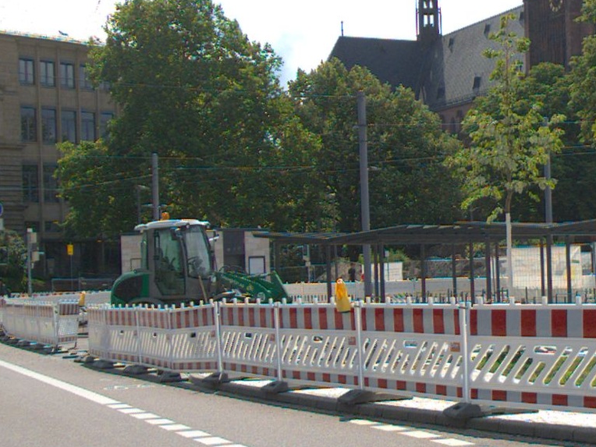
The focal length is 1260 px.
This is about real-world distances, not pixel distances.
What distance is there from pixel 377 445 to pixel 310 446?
1.97 ft

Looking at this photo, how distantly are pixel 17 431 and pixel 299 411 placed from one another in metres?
3.09

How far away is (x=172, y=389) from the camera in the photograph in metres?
18.1

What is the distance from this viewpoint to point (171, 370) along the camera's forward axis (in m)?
20.6

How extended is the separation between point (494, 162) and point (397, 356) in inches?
149

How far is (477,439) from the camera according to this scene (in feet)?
36.1

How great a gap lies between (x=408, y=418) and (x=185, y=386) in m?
6.17

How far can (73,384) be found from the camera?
20.0 metres

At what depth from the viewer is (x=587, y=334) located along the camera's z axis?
1142 cm

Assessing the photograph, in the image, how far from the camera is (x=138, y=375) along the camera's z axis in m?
21.8

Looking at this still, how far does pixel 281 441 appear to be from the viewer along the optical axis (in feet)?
37.6

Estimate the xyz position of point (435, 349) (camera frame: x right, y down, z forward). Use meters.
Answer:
(2.64, 2.33, 24.19)

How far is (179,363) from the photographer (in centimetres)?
2031

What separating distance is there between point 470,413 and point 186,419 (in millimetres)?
3294

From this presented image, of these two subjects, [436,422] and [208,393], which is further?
[208,393]

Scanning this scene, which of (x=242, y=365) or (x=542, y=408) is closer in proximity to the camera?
(x=542, y=408)

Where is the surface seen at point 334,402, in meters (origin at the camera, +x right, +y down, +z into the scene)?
(0.43, 1.98, 14.71)

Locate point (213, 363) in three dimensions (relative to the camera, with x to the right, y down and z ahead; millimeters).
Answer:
(-1210, 1948, 18637)

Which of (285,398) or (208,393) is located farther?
(208,393)

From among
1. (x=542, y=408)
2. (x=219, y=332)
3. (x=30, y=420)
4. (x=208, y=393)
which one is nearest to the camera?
(x=542, y=408)

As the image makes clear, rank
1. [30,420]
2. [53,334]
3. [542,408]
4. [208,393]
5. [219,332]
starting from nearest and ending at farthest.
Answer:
[542,408] < [30,420] < [208,393] < [219,332] < [53,334]

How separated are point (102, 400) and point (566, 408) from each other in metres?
6.85

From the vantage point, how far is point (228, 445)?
1136 cm
